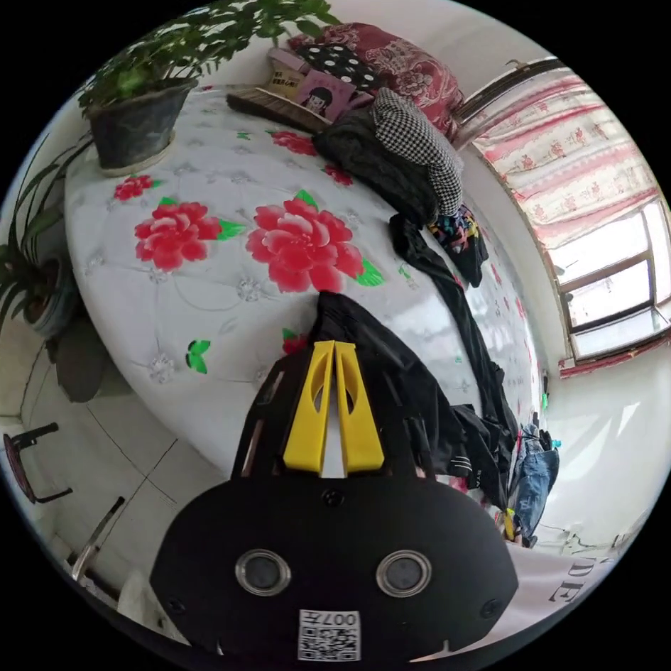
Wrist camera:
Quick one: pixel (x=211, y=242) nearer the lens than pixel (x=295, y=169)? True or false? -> True.
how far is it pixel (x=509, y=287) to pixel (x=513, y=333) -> I get 0.519 m.
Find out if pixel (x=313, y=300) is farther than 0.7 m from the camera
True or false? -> False.
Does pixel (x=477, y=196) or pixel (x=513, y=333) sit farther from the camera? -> Pixel (x=477, y=196) is more distant.
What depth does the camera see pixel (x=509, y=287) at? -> The depth is 1.185 m.
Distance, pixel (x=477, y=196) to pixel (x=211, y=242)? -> Estimated: 2.032 m.
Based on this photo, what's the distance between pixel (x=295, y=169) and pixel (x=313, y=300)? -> Estimated: 0.347 m.
